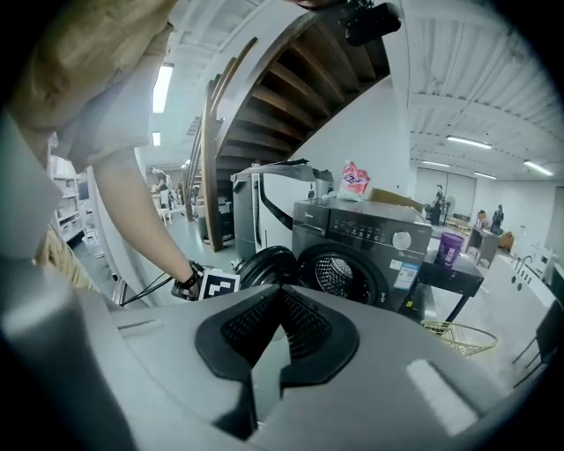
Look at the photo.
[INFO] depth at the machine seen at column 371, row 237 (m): 0.44
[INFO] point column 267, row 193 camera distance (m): 0.94
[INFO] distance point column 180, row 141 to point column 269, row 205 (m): 4.47
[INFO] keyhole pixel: Keyhole not found.
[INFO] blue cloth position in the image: Not found.
